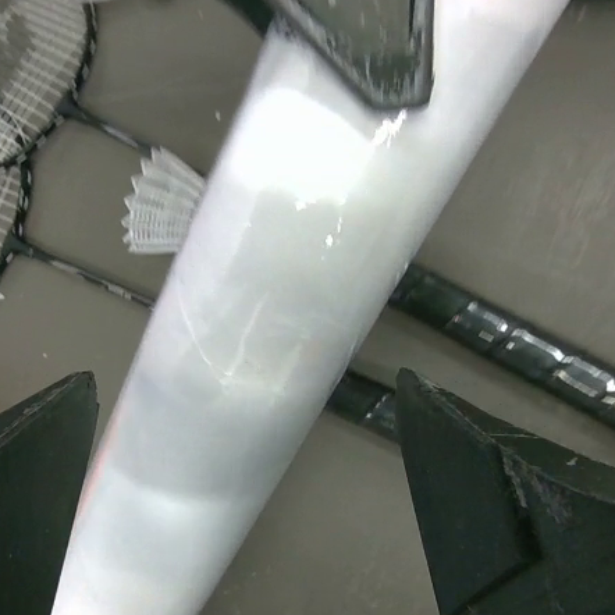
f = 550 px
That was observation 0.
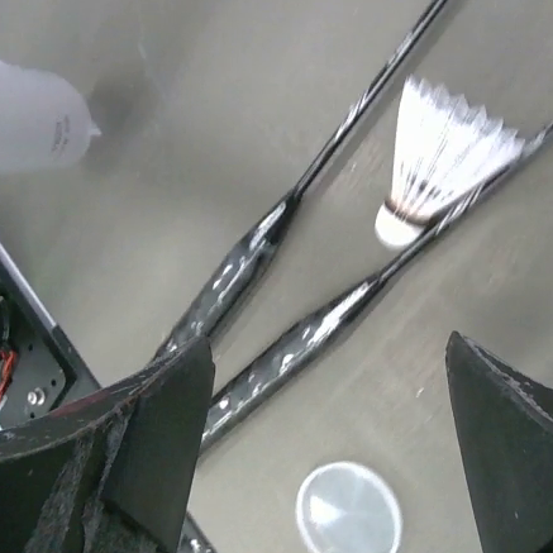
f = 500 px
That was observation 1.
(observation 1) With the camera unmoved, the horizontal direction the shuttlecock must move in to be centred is left.
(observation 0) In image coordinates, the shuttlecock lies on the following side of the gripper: left.
